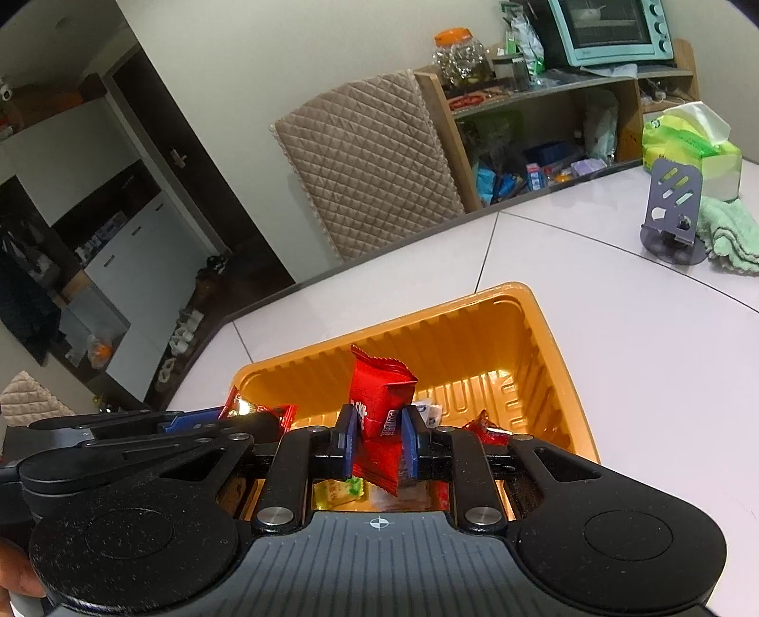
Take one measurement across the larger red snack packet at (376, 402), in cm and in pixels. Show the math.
Real size: about 5.3 cm
Endpoints: (363, 478), (385, 358)
Size in pixels = sqrt((385 - 363)^2 + (478 - 358)^2) = 122 px
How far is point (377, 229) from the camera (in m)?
1.073
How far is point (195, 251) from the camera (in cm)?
270.2
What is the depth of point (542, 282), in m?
0.338
